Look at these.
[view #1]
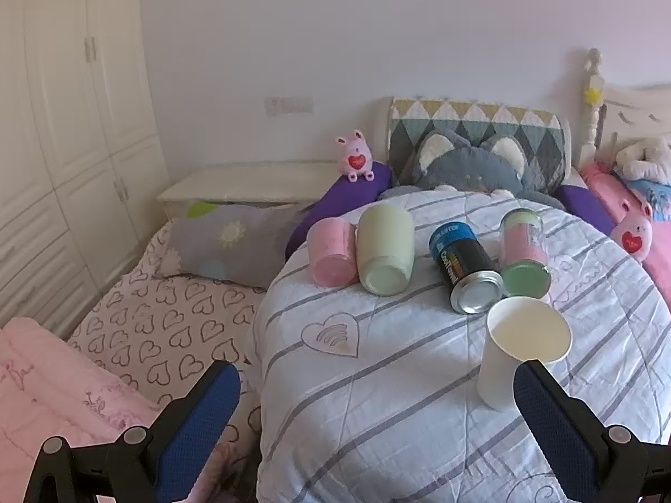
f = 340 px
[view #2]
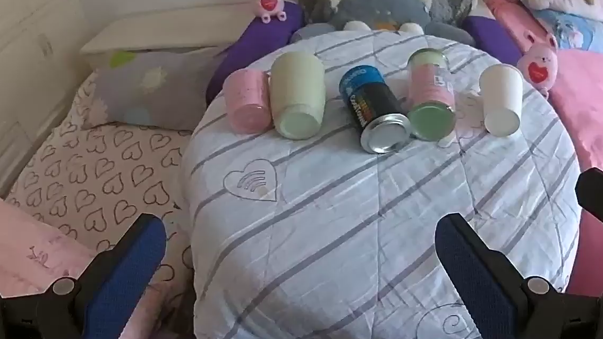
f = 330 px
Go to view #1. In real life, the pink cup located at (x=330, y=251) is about 9 centimetres long.
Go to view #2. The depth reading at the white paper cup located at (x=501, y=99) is 37 centimetres.
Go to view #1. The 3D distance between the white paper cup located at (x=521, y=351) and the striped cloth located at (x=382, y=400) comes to 13 centimetres.
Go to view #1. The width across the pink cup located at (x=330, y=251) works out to 6 centimetres.
